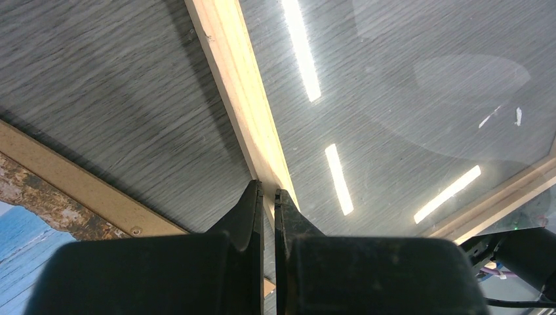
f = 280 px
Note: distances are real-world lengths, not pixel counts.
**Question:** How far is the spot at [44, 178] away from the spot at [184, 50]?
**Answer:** 0.079m.

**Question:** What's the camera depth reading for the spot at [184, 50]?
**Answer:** 0.121m.

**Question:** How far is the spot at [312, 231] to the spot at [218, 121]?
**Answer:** 0.078m.

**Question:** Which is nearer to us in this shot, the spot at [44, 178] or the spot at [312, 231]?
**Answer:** The spot at [312, 231].

